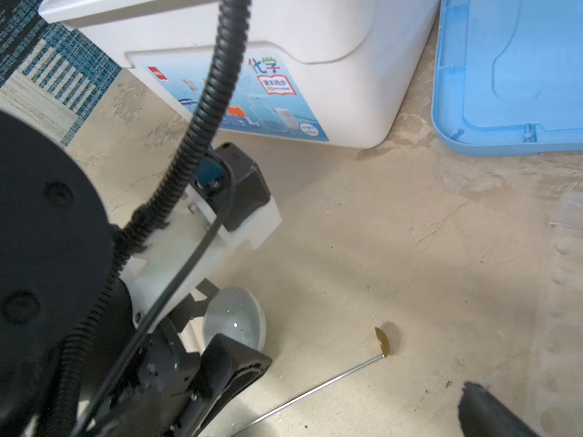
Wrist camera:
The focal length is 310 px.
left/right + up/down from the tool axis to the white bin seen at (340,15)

2.0 centimetres right, then 11.0 centimetres up

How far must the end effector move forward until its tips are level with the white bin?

14.2 centimetres

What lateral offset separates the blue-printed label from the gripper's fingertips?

3.5 centimetres left

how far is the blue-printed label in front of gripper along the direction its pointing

23.3 centimetres

